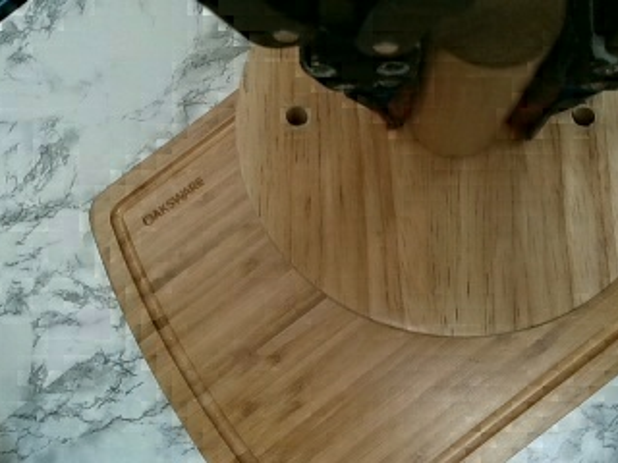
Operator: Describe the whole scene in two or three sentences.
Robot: A round wooden piece with holes in it rests over a wooden cutting board, which lies on a white surface with grey marbling. At the top, your dark gripper fingers are on either side of a wooden cylinder.
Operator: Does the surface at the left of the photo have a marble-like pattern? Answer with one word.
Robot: Yes
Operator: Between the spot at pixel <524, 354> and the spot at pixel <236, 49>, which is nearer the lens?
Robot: The spot at pixel <524, 354> is closest.
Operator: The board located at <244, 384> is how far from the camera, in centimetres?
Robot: Its depth is about 37.3 cm.
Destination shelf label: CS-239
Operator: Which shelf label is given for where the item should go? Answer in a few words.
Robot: CS-239
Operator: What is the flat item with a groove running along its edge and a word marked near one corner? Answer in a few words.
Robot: A wooden cutting board
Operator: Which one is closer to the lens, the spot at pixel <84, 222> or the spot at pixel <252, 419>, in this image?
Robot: The spot at pixel <252, 419>, it seems.
